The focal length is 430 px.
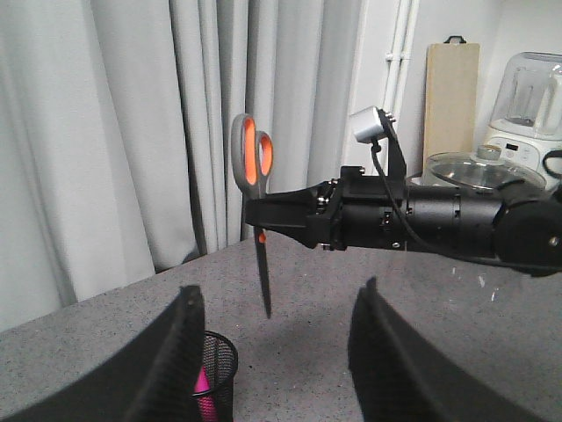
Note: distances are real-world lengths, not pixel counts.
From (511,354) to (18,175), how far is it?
70.9 centimetres

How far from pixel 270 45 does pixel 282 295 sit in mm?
428

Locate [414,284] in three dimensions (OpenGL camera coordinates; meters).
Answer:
(0.233, -0.159, -0.763)

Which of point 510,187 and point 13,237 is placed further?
point 13,237

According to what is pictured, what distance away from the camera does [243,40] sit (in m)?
0.720

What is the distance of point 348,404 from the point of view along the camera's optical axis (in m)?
0.524

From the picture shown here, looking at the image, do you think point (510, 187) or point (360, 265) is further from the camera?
point (360, 265)

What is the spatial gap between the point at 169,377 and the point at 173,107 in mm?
643

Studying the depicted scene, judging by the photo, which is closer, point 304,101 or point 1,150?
point 1,150

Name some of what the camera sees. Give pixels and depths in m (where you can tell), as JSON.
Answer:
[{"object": "white blender", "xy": [527, 105], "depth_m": 1.193}, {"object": "bin", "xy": [220, 370], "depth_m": 0.469}, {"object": "glass-lidded pot", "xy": [479, 168]}, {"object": "scissors", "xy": [262, 281], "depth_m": 0.397}, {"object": "wooden board", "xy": [452, 98], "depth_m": 1.250}]

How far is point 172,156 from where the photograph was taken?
718mm

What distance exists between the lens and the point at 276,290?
72.0 cm

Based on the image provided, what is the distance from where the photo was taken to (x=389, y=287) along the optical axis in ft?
2.463

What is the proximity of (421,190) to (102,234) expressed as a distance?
0.484 meters

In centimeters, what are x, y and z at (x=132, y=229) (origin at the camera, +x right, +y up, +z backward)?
(-23.2, -5.6, -67.4)

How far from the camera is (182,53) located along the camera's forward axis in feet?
2.137

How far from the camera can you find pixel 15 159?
55.0cm

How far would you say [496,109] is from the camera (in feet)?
4.147
